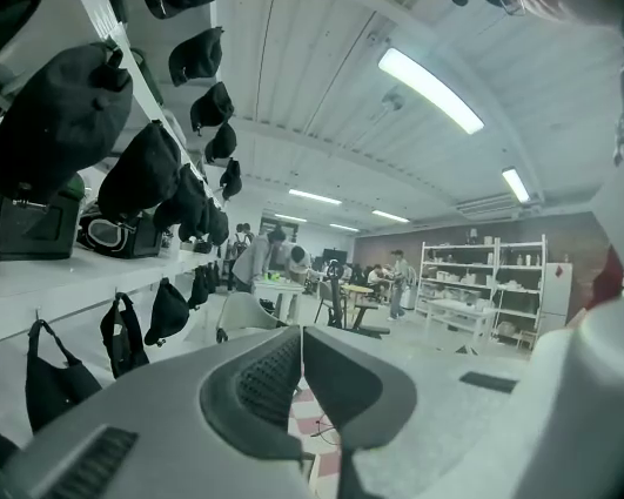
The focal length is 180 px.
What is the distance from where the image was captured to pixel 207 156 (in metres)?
0.744

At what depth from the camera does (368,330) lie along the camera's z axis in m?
1.232

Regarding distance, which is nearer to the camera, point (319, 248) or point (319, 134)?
point (319, 134)

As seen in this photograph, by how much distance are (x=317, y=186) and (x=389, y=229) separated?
232.8 cm

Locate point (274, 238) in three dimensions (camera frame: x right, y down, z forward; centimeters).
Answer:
(-49.6, -13.9, 229.4)

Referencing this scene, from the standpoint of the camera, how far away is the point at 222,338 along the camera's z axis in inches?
36.90

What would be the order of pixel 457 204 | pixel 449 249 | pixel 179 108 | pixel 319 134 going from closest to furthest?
pixel 179 108
pixel 319 134
pixel 457 204
pixel 449 249

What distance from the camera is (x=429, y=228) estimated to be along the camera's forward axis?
14.138 ft

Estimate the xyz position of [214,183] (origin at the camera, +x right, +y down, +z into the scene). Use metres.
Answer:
(-0.818, -0.556, 1.303)

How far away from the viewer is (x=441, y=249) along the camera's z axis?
3955 millimetres

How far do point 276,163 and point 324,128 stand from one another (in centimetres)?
136.5

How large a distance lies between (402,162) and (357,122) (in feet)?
3.804

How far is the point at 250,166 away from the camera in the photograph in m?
3.314

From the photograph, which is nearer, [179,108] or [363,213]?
[179,108]

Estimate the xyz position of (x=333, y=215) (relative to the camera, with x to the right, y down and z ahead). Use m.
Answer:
(0.534, -0.849, 4.359)

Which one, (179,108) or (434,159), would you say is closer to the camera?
(179,108)

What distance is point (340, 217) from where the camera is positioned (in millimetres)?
4400

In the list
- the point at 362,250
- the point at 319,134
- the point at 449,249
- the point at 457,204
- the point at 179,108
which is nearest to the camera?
the point at 179,108

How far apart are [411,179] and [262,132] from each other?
2.680 metres

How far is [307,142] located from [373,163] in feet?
3.713

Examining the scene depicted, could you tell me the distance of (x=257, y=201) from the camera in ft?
13.123

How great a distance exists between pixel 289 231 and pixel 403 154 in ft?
9.679

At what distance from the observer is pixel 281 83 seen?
1412 millimetres
